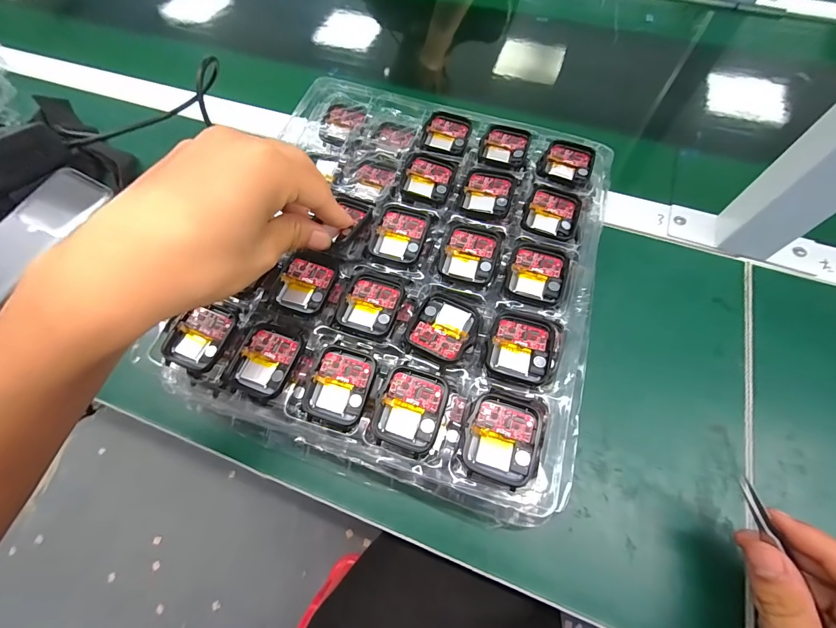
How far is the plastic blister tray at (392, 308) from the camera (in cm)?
26.2
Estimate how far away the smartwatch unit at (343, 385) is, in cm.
21.6
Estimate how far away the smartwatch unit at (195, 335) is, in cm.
23.7
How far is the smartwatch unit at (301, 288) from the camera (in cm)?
24.6
